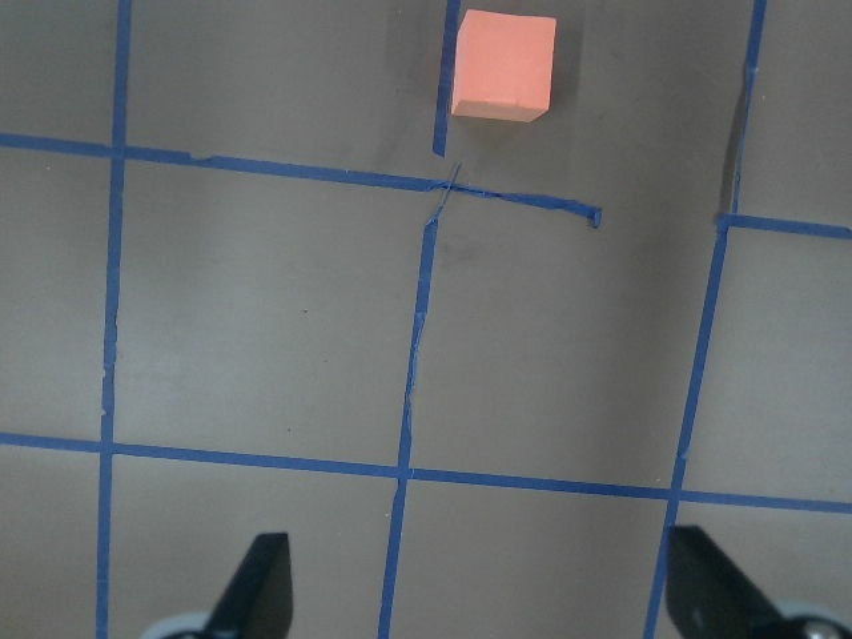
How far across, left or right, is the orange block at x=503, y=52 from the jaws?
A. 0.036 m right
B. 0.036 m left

A

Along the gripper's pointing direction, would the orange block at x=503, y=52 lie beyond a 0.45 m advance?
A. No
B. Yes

A

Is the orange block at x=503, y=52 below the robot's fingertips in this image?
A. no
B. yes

A

